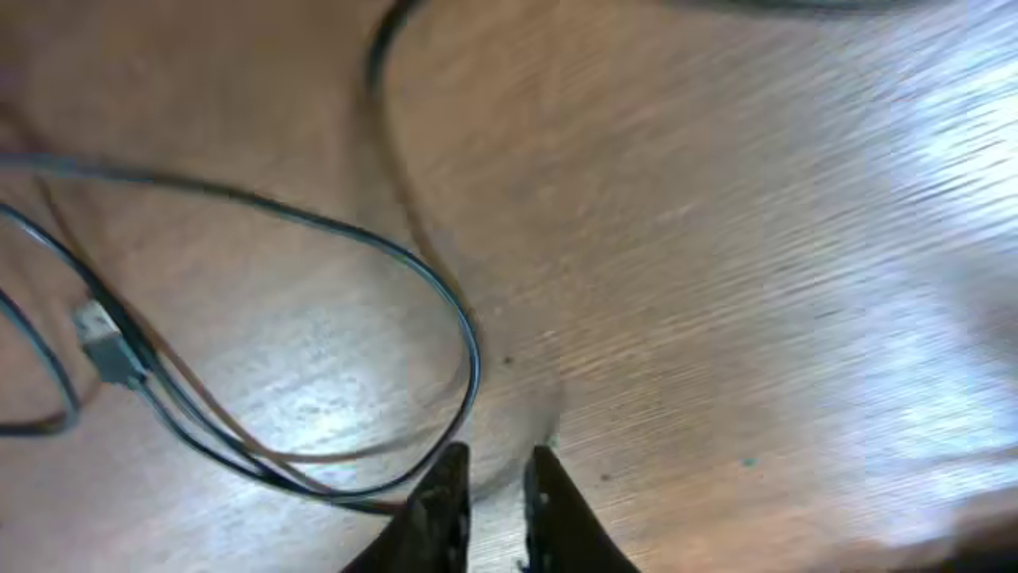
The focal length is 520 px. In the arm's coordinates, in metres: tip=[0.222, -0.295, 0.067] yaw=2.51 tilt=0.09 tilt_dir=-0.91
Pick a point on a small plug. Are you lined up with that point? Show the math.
Small plug: at (110, 341)
Going straight down, the gripper lands at: (527, 297)
Offset right in the picture ≈ -0.149 m
Offset up in the picture ≈ -0.026 m
Picture right, in the arm's axes = (cos(yaw), sin(yaw)) = (cos(2.51), sin(2.51)) = (-0.807, 0.590)
Picture up, in the arm's axes = (-sin(yaw), cos(yaw)) = (-0.590, -0.807)
Move = offset right · picture right + offset up · picture up = -0.149 · (-0.807, 0.590) + (-0.026) · (-0.590, -0.807) = (0.136, -0.067) m
Goal = tip + move = (0.222, -0.295) + (0.136, -0.067) = (0.358, -0.362) m
Distance to move = √(0.136² + (-0.067)²) = 0.152 m
Lined up (within 0.02 m)? 0.152 ≥ 0.02, so no
